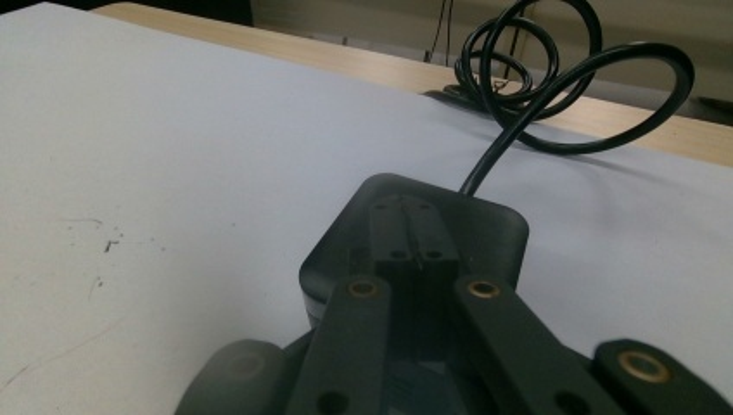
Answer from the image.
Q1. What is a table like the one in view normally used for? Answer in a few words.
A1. Putting or working on things

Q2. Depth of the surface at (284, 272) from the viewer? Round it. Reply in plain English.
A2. Estimated at 18 cm.

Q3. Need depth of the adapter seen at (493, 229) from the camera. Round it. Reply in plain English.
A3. Around 12 cm.

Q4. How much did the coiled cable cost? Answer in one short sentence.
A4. I can't tell the cable's price from the photo.

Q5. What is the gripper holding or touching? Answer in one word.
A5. Adapter

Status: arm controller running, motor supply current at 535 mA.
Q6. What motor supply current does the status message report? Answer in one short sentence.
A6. The motor supply current is 535 mA.

